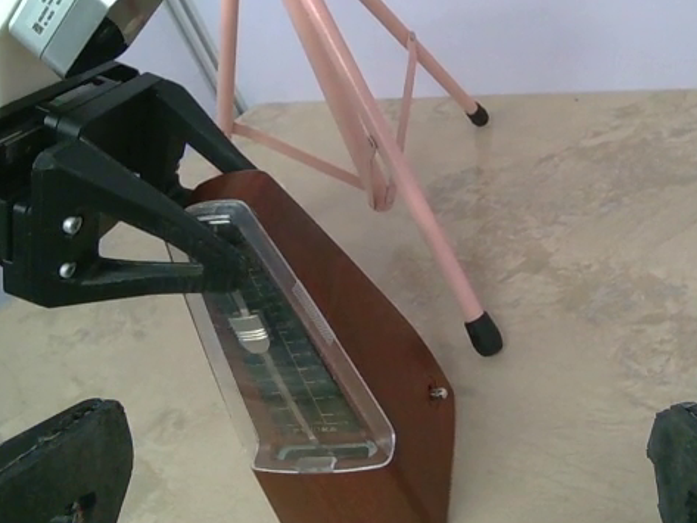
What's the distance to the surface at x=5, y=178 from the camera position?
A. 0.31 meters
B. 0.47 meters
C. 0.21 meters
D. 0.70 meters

C.

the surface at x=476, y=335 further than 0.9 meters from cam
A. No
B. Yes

A.

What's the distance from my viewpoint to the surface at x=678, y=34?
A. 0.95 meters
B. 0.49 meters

B.

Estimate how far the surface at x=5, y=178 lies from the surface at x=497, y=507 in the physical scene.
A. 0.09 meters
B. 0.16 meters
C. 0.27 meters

C.

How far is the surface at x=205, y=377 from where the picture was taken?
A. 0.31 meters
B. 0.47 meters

B.

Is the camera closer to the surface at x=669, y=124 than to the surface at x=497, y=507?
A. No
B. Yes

A.

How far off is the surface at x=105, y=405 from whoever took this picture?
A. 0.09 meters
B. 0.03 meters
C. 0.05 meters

A.

